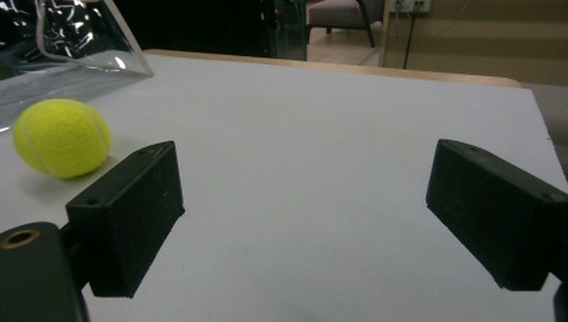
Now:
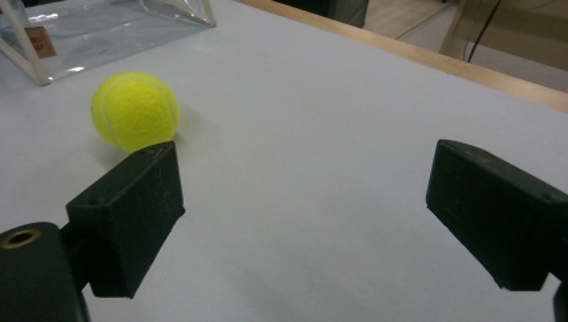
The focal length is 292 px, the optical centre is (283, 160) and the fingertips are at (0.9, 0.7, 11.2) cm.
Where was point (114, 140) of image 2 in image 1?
[38, 161]
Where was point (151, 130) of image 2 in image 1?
[77, 146]
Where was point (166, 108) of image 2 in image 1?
[92, 124]
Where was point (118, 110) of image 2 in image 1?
[39, 129]
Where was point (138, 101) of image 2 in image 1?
[61, 118]
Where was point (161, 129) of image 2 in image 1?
[89, 145]
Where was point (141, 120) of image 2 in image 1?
[65, 136]
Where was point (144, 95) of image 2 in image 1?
[66, 114]
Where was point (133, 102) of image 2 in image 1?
[55, 120]
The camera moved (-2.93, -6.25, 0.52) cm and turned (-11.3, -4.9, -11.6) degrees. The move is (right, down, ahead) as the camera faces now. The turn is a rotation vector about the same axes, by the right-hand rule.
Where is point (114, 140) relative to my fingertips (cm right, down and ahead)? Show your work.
Same point in image 1: (38, 161)
Lens distortion: small
Without the rotation = (38, 161) rotated by (11.3, 4.9, 11.6) degrees = (81, 59)
Parallax in y = 59 − 140 = -81 px
Pixels from centre = 59 − 160 = -101 px
Depth = (focal length × move down − pixels from centre × move ahead) / parallax = (292 × (-6.25) − (-101) × 0.52) / (-81) = (-1825 − (-52.52)) / (-81) = -1772.48 / (-81) = 21.9 cm
Right of the camera = (x − centre x) × depth / focal length = (114 − 283) × 21.9 / 292 = -12.7 cm
Down from the camera = (y − centre y) × depth / focal length = (140 − 160) × 21.9 / 292 = -1.5 cm
Offset = (right, down, depth) − fingertips = (-12.7, -1.5, 21.9) − (0.9, 0.7, 11.2) = (-13.6, -2.2, 10.7) cm
Between the fingers? no
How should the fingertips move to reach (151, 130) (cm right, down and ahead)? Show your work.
Same point in image 1: (77, 146)
Lens distortion: small
Without the rotation = (77, 146) rotated by (11.3, 4.9, 11.6) degrees = (117, 51)
Parallax in y = 51 − 130 = -79 px
Pixels from centre = 51 − 160 = -109 px
Depth = (focal length × move down − pixels from centre × move ahead) / parallax = (292 × (-6.25) − (-109) × 0.52) / (-79) = (-1825 − (-56.68)) / (-79) = -1768.32 / (-79) = 22.4 cm
Right of the camera = (x − centre x) × depth / focal length = (151 − 283) × 22.4 / 292 = -10.1 cm
Down from the camera = (y − centre y) × depth / focal length = (130 − 160) × 22.4 / 292 = -2.3 cm
Offset = (right, down, depth) − fingertips = (-10.1, -2.3, 22.4) − (0.9, 0.7, 11.2) = (-11.0, -3.0, 11.2) cm
Between the fingers? no
